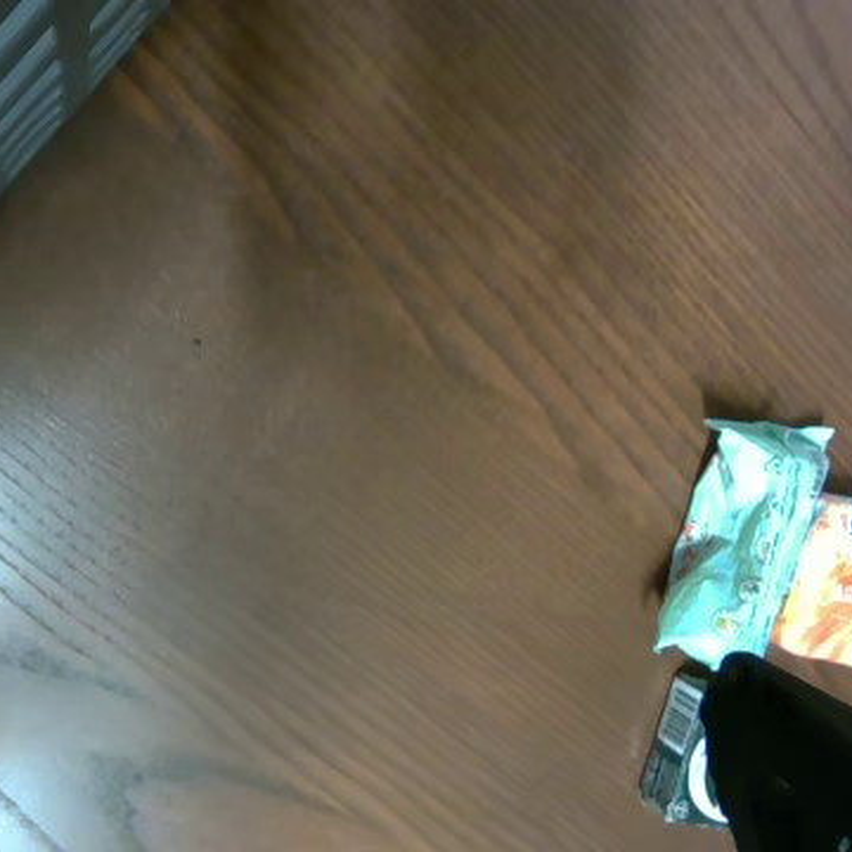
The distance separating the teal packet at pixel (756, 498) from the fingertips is 30.0 cm.
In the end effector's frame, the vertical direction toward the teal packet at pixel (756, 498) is down.
